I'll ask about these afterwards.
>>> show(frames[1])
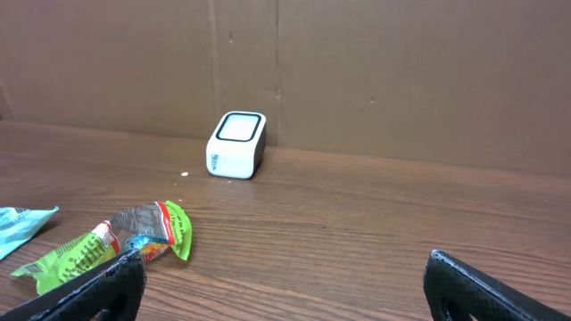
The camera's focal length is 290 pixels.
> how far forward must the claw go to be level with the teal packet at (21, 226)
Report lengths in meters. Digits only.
0.223
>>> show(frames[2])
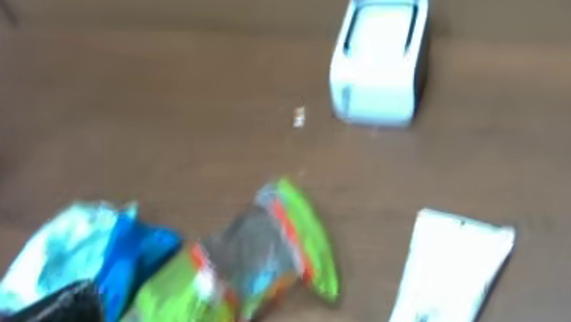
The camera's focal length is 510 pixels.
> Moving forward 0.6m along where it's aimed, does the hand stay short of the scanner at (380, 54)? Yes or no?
no
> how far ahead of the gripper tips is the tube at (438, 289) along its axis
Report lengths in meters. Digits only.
0.196
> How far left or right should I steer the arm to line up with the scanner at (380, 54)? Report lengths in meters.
right: 0.031
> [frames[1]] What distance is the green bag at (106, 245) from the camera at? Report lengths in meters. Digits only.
0.287
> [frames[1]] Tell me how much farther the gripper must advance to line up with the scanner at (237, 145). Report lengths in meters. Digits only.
0.402
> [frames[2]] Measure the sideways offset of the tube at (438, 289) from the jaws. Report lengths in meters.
right: 0.061
